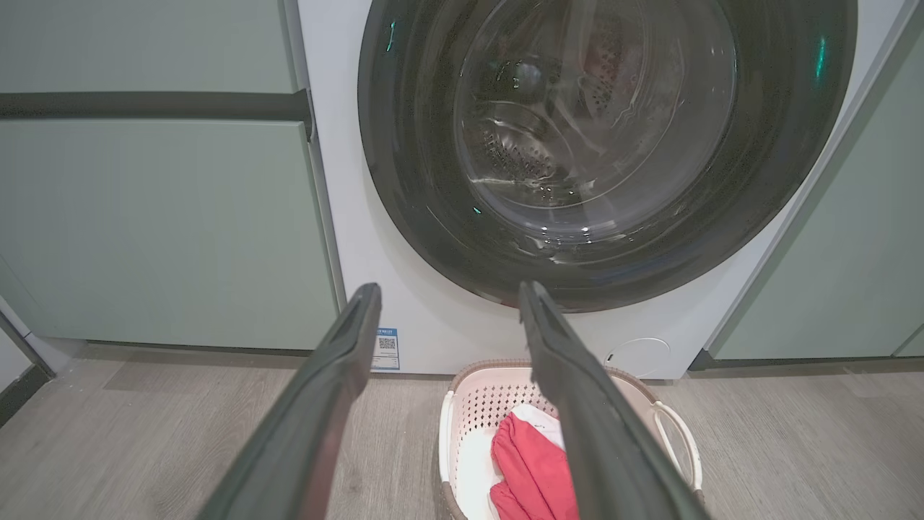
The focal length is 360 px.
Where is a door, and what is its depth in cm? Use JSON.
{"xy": [606, 144], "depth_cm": 43.4}
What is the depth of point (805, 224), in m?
0.473
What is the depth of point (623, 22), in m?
0.352
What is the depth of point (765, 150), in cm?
37.4
